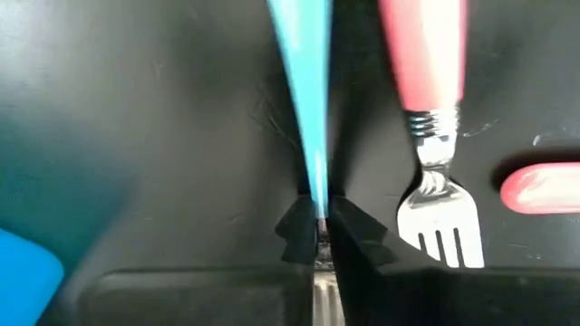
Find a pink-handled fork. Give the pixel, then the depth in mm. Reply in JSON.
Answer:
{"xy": [426, 136], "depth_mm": 86}

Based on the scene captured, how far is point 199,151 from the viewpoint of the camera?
10.0 cm

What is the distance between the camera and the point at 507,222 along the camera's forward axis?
107mm

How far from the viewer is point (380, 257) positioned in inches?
2.47

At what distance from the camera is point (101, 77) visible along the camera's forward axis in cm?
8.8

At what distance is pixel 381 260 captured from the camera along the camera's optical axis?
0.061 m

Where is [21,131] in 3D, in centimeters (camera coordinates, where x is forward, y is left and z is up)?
(10.1, 9.3, 1.0)

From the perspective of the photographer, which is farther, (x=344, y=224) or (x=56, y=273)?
(x=56, y=273)

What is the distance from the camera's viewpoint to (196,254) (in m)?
0.132

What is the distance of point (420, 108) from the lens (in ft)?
0.258

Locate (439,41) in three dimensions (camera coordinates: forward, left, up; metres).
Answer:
(0.067, -0.035, 0.028)

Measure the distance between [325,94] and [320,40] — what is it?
15mm

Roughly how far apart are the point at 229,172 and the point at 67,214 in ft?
0.254

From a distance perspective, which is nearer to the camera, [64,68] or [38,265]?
[64,68]

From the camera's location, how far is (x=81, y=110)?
95 millimetres

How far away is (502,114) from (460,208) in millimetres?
34

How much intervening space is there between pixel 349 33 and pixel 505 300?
6.5 cm

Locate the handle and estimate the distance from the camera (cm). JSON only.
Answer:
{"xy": [318, 196], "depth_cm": 9.8}

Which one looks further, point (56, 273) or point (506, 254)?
point (56, 273)
